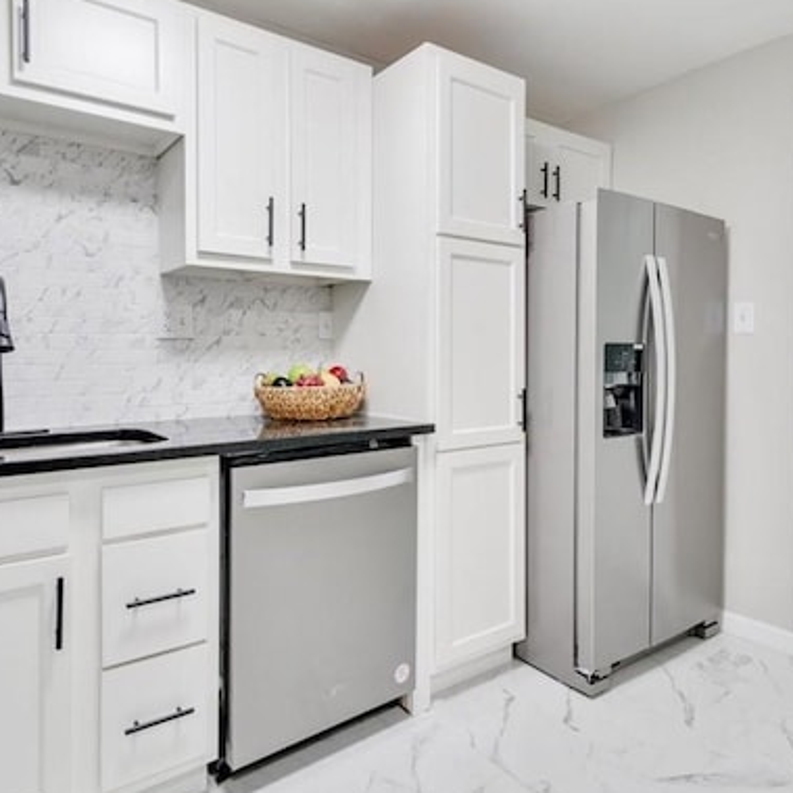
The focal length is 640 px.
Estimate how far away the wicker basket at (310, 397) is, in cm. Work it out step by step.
Opposite edges: (256, 400), (364, 400)
Actual span: about 36.5 cm
Span in pixels = 364 - 256 = 108 px
Distance = focal length * actual span / span in pixels = 640 * 36.5 / 108 = 216.3 cm
